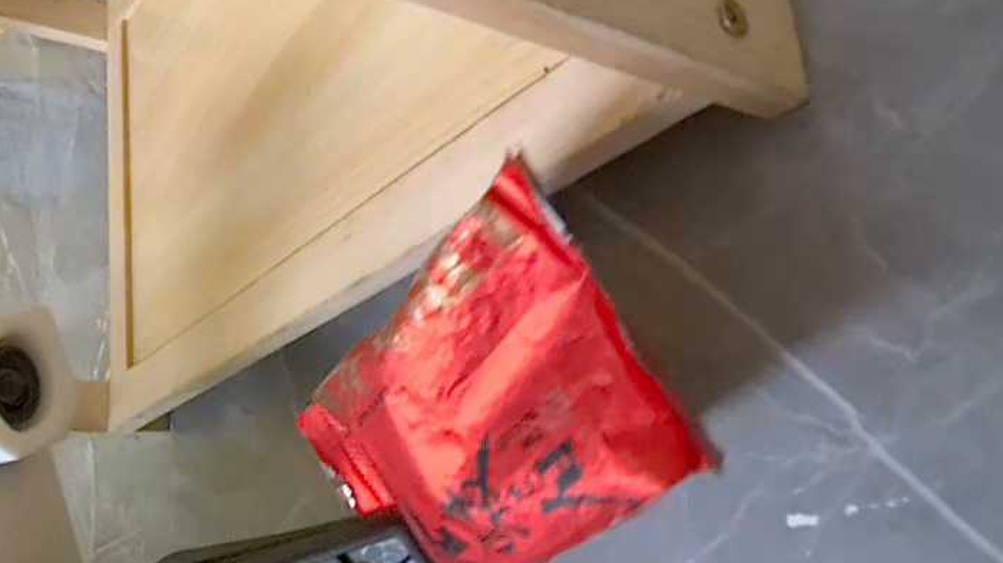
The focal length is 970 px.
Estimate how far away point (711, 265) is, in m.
0.195
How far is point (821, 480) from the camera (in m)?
0.172
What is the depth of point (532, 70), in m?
0.212
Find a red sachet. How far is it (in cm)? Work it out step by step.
Location: (499, 426)
Endpoints: (410, 293), (575, 544)
Size in pixels = sqrt((575 - 410)^2 + (544 - 293)^2) = 300 px
Real size: about 5.1 cm
Distance from the camera = focal length * real size / size in pixels = 970 * 5.1 / 300 = 16.5 cm
